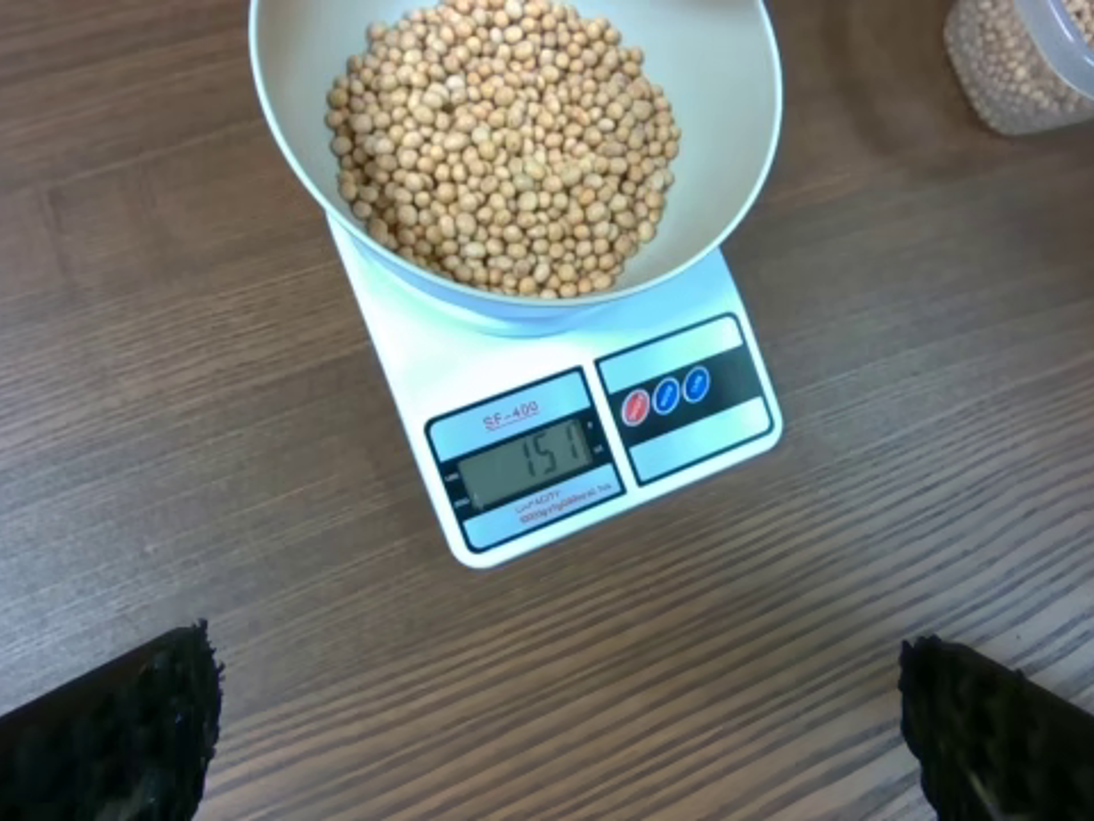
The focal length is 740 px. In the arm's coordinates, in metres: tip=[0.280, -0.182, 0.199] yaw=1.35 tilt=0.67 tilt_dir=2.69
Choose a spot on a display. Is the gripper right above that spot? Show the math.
Display: at (548, 454)
Going straight down, the gripper lands at: (480, 594)
Offset right in the image ~ 0.024 m
Offset up in the image ~ 0.056 m
Image right, in the arm's axes = (cos(yaw), sin(yaw)) = (cos(1.35), sin(1.35)) = (0.219, 0.976)
Image up, in the arm's axes = (-sin(yaw), cos(yaw)) = (-0.976, 0.219)
Move = offset right * image right + offset up * image up = 0.024 * (0.219, 0.976) + 0.056 * (-0.976, 0.219) = (-0.049, 0.036) m
New position = tip + move = (0.280, -0.182) + (-0.049, 0.036) = (0.231, -0.146) m
Length of the move = sqrt((-0.049)**2 + 0.036**2) = 0.061 m
Lined up (within 0.02 m)? 0.061 >= 0.02, so no
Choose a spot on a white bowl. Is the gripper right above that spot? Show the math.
White bowl: at (705, 37)
Going straight down, the gripper lands at: (480, 594)
Offset right in the image ~ 0.072 m
Offset up in the image ~ 0.206 m
Image right, in the arm's axes = (cos(yaw), sin(yaw)) = (cos(1.35), sin(1.35)) = (0.219, 0.976)
Image up, in the arm's axes = (-sin(yaw), cos(yaw)) = (-0.976, 0.219)
Move = offset right * image right + offset up * image up = 0.072 * (0.219, 0.976) + 0.206 * (-0.976, 0.219) = (-0.185, 0.115) m
New position = tip + move = (0.280, -0.182) + (-0.185, 0.115) = (0.095, -0.067) m
Length of the move = sqrt((-0.185)**2 + 0.115**2) = 0.218 m
Lined up (within 0.02 m)? 0.218 >= 0.02, so no
